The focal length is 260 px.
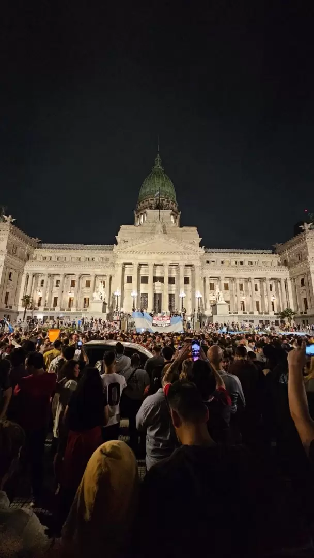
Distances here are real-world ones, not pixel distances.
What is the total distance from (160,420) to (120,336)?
36.3 feet

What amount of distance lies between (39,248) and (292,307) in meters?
59.0

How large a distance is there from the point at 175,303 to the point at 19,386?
154 ft

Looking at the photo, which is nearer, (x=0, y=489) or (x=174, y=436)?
(x=0, y=489)

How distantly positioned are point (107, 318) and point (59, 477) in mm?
39530

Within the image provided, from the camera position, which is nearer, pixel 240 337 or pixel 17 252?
pixel 240 337

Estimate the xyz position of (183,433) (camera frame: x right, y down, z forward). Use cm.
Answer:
(19, 110, 187)

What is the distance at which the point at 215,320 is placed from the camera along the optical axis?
43.6m

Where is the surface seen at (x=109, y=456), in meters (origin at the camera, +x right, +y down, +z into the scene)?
(-0.26, 0.98, 1.45)

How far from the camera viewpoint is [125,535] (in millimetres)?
1240

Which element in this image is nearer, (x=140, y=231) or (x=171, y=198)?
(x=140, y=231)

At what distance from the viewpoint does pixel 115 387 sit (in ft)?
15.3

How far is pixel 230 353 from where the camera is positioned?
8.62m

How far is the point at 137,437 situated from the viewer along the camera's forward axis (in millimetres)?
5754

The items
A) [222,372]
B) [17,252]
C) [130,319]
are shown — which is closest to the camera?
[222,372]

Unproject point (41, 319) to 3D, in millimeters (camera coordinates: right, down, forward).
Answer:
(-21195, 7350, 48344)

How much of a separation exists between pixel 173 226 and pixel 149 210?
11.0 metres

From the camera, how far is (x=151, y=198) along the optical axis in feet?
239

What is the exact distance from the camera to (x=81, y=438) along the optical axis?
3234mm

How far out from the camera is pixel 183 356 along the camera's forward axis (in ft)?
15.3

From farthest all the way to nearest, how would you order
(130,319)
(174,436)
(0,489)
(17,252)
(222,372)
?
(17,252) > (130,319) > (222,372) > (174,436) > (0,489)

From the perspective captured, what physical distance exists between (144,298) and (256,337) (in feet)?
124

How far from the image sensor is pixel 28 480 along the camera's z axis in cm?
486
